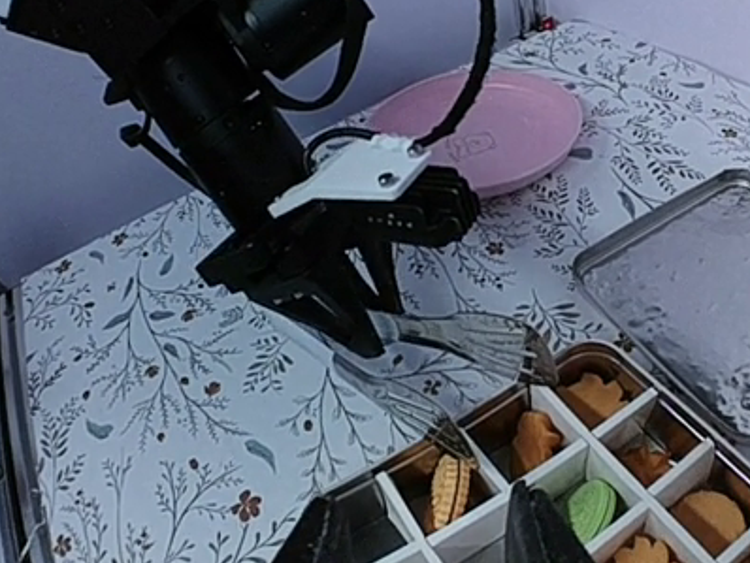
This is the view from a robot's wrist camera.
Query: Taking the top-left corner as the origin, which would have the minimum y pixel coordinate, the green cookie or the lid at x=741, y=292?
Result: The lid
Query: Someone sees this photo directly on a screen. Which half, left or right, should they look at to find the lid?
Result: Right
Query: If the two objects were actually the same size, which would look smaller in the image, the lid or the green cookie?
Result: The lid
Query: After a 180-degree roll of the camera about its lens axis, is the green cookie pictured to the right or left of the lid?
Result: Right
Query: In a NumPy image array indexed as img[row, col] with row 0 at the top, is the row index of the lid larger than that of the green cookie?
Result: No
Query: Would the horizontal pixel coordinate of the centre be smaller than that of the green cookie?
Result: Yes
